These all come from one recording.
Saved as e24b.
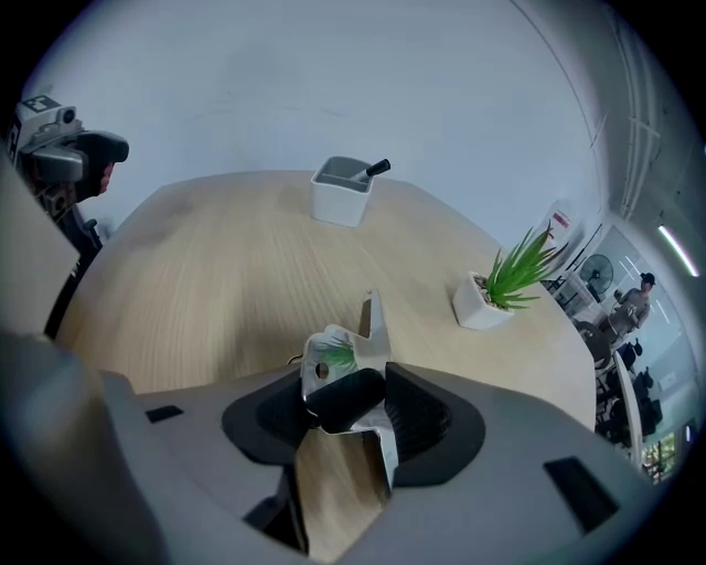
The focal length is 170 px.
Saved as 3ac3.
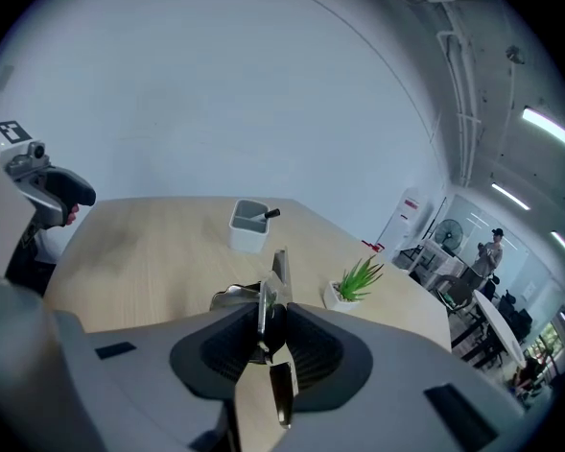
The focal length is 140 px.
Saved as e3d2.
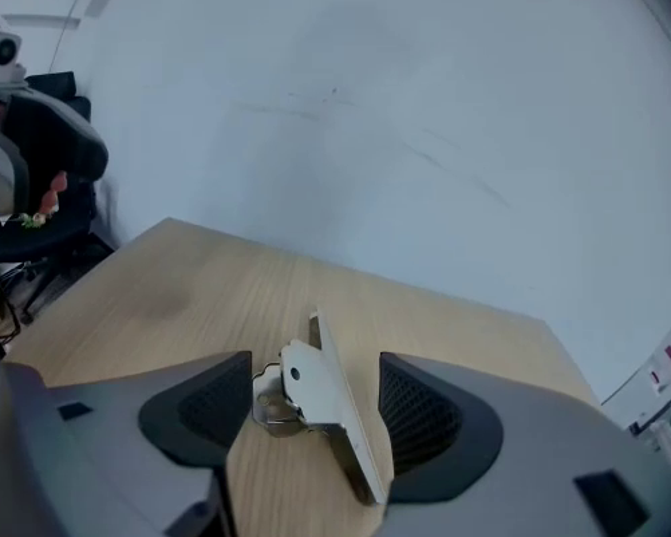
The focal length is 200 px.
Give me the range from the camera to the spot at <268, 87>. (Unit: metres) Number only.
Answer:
0.371
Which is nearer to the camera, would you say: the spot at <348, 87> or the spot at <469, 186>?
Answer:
spot at <348, 87>
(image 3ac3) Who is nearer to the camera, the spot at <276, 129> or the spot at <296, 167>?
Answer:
spot at <276, 129>
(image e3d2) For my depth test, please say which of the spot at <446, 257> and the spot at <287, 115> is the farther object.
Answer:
spot at <446, 257>
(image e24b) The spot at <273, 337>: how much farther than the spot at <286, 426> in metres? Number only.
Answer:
0.059
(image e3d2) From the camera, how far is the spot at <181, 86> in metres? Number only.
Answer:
0.338
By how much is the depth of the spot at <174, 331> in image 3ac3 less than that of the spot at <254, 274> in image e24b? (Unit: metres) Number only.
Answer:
0.121
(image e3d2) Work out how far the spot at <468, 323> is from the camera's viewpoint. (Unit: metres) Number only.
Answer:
0.318
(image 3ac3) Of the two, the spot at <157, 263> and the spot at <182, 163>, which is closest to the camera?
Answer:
spot at <157, 263>
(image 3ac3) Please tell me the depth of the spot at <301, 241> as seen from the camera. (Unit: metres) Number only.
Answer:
0.492
